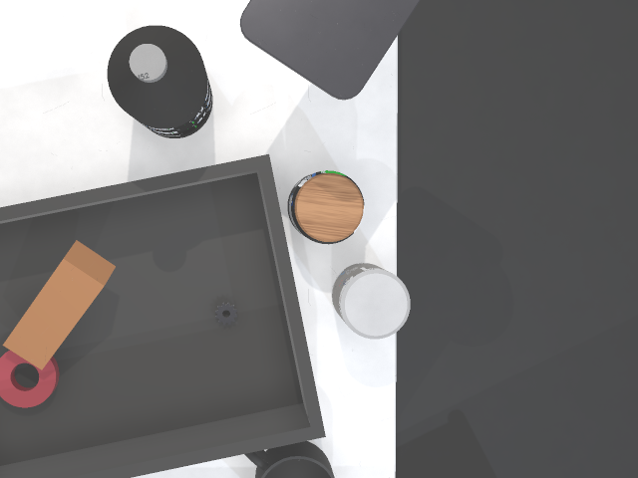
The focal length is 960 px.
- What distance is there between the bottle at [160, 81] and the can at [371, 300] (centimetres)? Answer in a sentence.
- In the real scene, the bottle at [160, 81] and the can at [371, 300] are separated by 34.0 cm, point to point.
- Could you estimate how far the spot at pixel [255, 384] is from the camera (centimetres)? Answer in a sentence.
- Measured from the camera, the spot at pixel [255, 384] is 111.4 cm away.
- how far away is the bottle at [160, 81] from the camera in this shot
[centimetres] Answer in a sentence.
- The picture puts the bottle at [160, 81] at a depth of 80.9 cm.
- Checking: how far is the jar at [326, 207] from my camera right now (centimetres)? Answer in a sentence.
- The distance from the camera to the jar at [326, 207] is 100.6 cm.
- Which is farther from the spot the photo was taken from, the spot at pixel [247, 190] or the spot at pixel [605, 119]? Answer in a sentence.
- Checking the spot at pixel [247, 190] against the spot at pixel [605, 119], the farther from the camera turns out to be the spot at pixel [605, 119].
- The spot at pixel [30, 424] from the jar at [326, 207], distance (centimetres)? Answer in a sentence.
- The straight-line distance between the spot at pixel [30, 424] and the jar at [326, 207] is 42.8 cm.
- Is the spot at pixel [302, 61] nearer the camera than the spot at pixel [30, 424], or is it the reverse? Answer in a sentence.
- When the spot at pixel [302, 61] and the spot at pixel [30, 424] are compared by distance to the camera, the closer is the spot at pixel [302, 61].
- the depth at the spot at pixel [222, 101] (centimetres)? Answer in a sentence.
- Looking through the camera, the spot at pixel [222, 101] is about 110.0 cm away.
